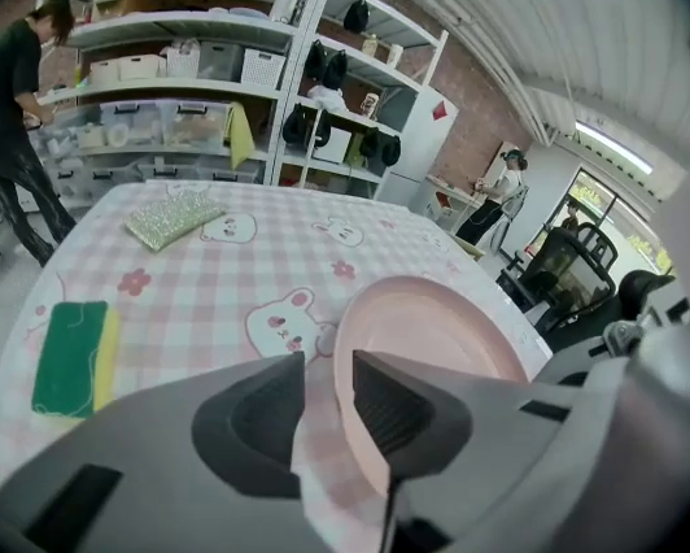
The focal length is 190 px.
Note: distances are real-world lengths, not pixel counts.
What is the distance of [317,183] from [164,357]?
2.05m

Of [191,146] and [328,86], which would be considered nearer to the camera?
[191,146]

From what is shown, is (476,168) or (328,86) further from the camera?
(476,168)

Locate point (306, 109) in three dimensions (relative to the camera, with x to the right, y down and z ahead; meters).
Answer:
(-0.239, -1.133, 1.038)

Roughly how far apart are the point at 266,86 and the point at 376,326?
1450 millimetres

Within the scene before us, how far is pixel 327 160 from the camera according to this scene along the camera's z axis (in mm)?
1409

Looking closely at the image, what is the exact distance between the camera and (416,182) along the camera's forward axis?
188.1 centimetres

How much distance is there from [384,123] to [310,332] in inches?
81.58

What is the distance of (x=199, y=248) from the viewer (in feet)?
0.63

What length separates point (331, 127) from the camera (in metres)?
1.20

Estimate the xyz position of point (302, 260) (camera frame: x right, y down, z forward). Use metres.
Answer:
(-0.055, -0.021, 0.249)

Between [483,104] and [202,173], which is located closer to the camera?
[202,173]

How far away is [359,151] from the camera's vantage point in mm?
1387

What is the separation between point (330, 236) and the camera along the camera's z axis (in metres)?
0.31

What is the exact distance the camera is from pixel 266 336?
16.2cm

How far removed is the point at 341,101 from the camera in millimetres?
1059

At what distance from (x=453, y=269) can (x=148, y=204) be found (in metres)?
0.57
